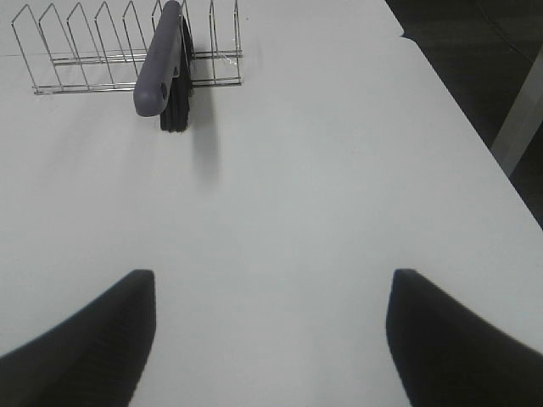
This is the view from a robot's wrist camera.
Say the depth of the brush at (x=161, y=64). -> Around 43.8 cm.
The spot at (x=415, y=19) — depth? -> Around 244.8 cm.
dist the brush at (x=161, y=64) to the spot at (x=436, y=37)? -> Around 223.8 cm.
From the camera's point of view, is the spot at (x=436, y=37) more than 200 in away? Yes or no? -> No.
